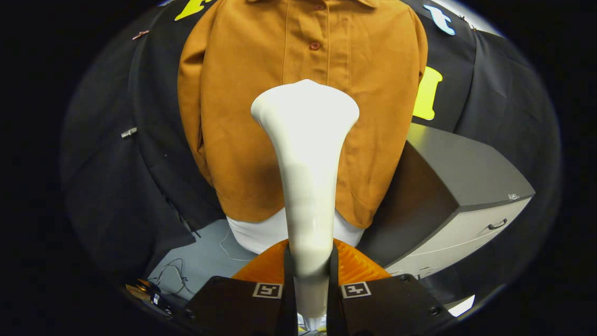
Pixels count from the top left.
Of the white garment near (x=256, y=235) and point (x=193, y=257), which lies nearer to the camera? The closer one is the white garment near (x=256, y=235).
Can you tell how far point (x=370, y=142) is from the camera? Somewhere near 26.0 cm.
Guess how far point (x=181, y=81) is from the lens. Its depth is about 20.3 cm.
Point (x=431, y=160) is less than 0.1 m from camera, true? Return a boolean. false
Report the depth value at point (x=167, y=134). Maybe 64.1 cm.
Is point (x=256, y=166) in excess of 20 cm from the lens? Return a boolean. true
